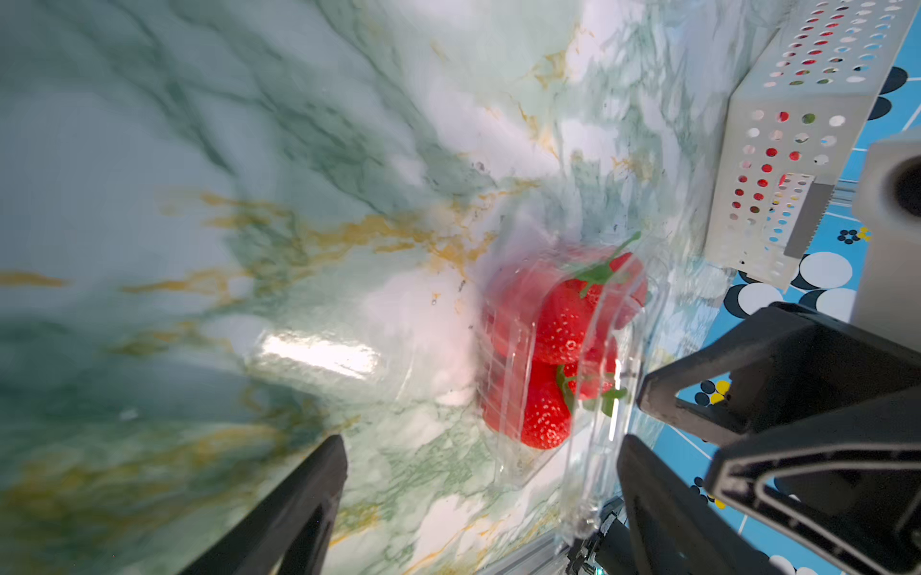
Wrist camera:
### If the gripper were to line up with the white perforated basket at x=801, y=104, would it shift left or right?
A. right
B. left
A

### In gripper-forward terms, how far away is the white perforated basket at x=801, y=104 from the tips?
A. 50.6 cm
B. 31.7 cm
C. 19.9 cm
C

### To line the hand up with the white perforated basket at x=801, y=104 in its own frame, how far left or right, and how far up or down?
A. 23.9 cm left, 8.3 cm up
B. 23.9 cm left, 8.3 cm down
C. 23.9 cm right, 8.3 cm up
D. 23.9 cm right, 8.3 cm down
C

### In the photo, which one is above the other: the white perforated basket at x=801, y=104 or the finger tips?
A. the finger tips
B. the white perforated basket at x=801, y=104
B

